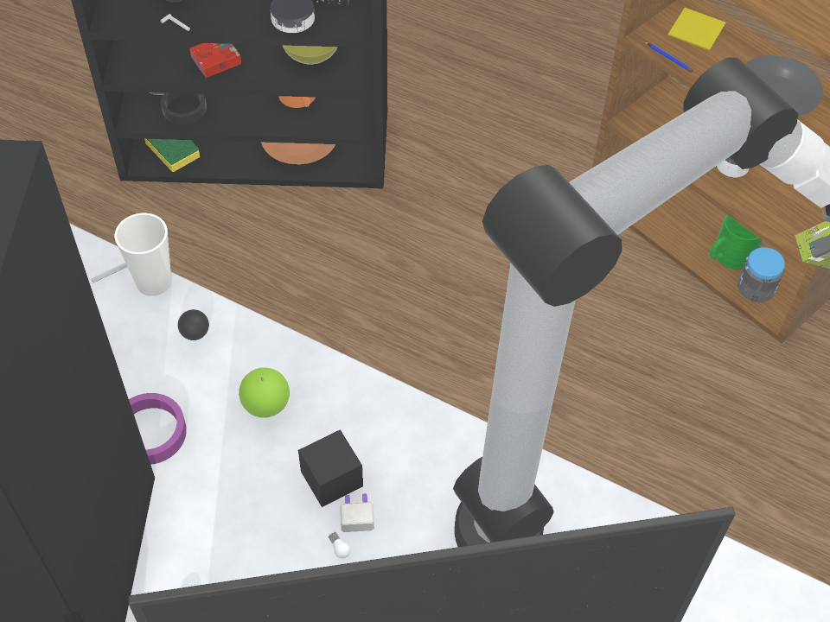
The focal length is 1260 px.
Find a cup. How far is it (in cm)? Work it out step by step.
Pixel: (150, 263)
Endpoints: (139, 213), (146, 295)
Apparent span = √((146 - 139)² + (295 - 213)²) = 82 px
Actual span ≈ 11.9 cm
Distance = focal length × actual span / apparent span = 1260 × 11.9 / 82 = 182.9 cm
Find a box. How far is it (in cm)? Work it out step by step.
Pixel: (330, 468)
Endpoints: (317, 440), (344, 494)
Apparent span = √((344 - 317)² + (494 - 440)²) = 60 px
Actual span ≈ 7.8 cm
Distance = focal length × actual span / apparent span = 1260 × 7.8 / 60 = 163.8 cm
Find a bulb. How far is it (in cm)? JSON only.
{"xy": [339, 546], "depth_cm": 156.1}
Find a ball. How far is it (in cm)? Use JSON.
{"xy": [193, 325], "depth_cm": 172.2}
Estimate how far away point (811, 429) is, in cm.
248.0
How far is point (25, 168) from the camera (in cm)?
108.9
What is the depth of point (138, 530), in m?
1.562
